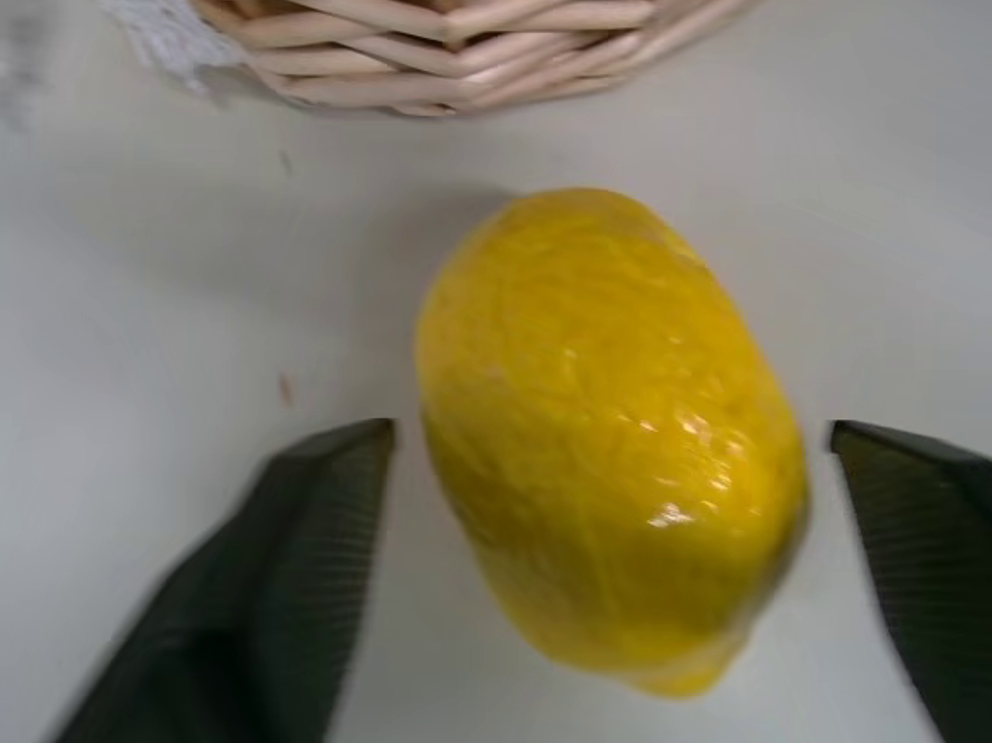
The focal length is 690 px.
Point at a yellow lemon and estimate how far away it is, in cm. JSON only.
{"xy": [612, 431], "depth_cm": 7.9}
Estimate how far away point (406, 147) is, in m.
0.14
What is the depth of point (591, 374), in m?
0.08
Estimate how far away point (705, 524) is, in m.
0.08
